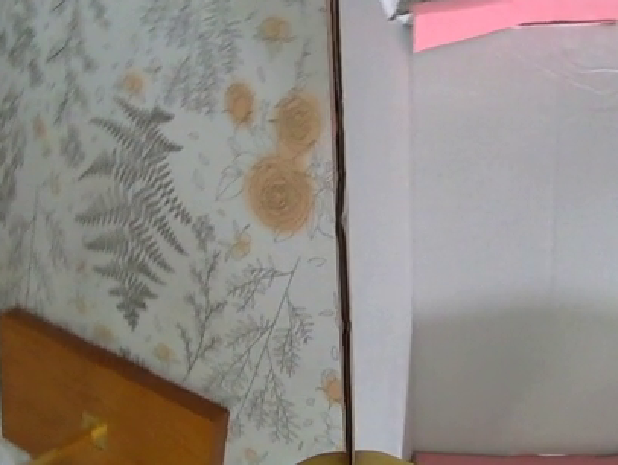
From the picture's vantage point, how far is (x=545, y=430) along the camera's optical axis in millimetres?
277

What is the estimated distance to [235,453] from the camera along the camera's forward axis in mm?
405

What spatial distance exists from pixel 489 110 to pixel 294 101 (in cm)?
11.2

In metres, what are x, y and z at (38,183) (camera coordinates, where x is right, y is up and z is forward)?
(-0.196, 0.035, 0.445)

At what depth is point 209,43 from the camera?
347mm

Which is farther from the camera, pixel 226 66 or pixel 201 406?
pixel 201 406

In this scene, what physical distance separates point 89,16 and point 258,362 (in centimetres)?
24.3

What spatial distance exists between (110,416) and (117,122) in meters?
0.209

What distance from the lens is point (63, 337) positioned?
0.454m

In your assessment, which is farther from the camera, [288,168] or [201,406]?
[201,406]

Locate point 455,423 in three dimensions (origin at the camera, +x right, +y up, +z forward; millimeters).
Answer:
(73, -94, 287)

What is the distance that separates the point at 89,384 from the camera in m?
0.437

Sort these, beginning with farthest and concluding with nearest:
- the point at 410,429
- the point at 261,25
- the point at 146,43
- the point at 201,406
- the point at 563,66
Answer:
the point at 201,406 > the point at 146,43 > the point at 261,25 > the point at 410,429 > the point at 563,66

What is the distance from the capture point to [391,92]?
26.1cm

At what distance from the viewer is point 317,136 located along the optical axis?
325 mm

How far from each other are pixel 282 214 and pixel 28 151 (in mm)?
216

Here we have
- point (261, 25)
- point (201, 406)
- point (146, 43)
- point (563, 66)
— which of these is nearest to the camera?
point (563, 66)

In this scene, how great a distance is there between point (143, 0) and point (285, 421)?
27.1 centimetres

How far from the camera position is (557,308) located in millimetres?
264

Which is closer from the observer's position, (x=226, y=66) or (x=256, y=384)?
(x=226, y=66)

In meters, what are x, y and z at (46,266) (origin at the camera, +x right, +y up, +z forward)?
(-0.199, -0.026, 0.460)

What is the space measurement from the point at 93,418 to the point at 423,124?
0.332 metres

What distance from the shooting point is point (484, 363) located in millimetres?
278
